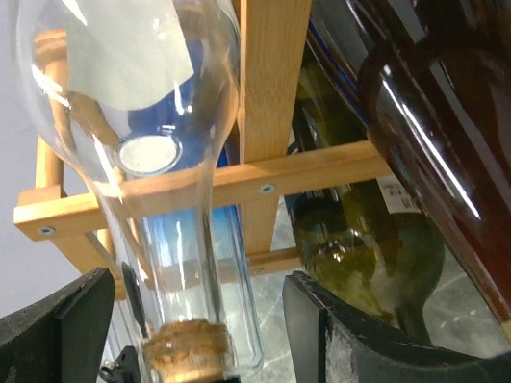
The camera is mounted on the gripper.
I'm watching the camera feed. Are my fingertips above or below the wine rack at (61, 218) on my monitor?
Below.

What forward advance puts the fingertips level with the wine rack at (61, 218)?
4.1 cm.

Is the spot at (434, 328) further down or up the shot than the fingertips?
Down.

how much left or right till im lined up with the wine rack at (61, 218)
Left by 6.3 cm.

